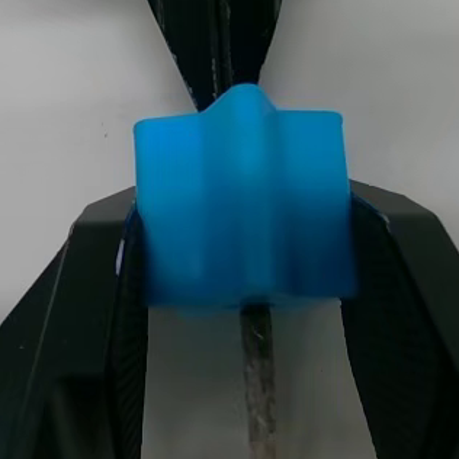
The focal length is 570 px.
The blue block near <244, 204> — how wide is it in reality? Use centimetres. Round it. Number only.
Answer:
3
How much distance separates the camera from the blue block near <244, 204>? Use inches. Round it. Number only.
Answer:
3
